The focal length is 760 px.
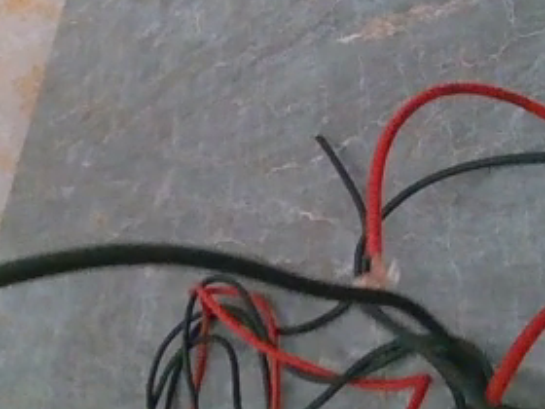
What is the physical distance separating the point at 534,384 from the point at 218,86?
23.6 cm

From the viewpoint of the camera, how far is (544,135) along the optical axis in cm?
24.6

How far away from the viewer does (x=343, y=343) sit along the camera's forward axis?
0.294 meters

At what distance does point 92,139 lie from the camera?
513 mm

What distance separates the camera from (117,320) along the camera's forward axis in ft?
1.415

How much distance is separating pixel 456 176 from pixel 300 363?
3.57 inches

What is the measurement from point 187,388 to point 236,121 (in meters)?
0.132

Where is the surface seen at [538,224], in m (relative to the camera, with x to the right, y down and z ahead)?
(0.084, 0.006, 0.240)

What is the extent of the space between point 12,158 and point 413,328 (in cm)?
50.4

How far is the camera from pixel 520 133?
252mm

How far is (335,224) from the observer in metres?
0.312

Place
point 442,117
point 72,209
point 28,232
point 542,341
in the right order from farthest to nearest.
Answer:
point 28,232, point 72,209, point 442,117, point 542,341

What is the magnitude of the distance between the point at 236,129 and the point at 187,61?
0.076 meters

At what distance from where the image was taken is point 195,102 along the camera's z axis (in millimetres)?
420

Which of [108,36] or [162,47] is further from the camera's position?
[108,36]

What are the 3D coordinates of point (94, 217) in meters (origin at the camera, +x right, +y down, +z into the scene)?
(-0.113, 0.008, 0.486)

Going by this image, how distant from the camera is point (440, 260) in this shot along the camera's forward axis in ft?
0.875

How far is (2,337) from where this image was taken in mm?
556

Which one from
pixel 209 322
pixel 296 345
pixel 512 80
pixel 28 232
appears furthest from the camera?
pixel 28 232

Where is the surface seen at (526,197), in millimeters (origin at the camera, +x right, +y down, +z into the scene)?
(82, -2, 245)

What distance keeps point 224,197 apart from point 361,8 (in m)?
0.114

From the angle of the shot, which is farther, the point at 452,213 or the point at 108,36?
the point at 108,36

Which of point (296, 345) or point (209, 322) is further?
point (209, 322)
